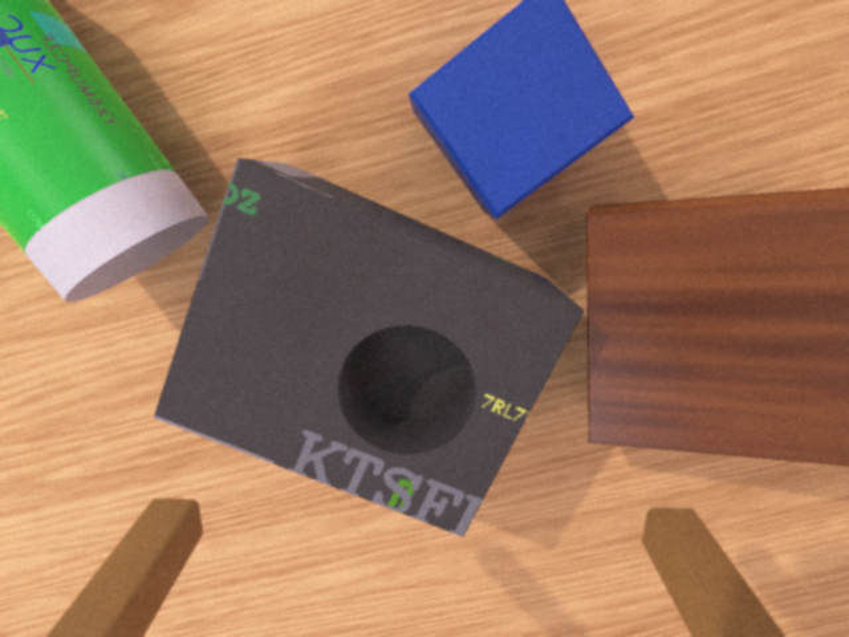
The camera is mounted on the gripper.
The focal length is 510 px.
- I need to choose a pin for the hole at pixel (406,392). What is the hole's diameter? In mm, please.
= 37
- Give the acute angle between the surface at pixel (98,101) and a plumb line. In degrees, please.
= 17
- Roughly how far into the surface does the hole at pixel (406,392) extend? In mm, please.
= 22
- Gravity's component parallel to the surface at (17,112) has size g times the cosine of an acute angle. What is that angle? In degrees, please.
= 64
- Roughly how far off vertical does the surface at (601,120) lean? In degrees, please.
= 90
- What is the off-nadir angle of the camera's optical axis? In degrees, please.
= 15
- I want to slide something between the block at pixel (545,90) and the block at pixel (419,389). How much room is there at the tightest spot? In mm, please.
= 11
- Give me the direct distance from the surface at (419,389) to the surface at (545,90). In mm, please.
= 90
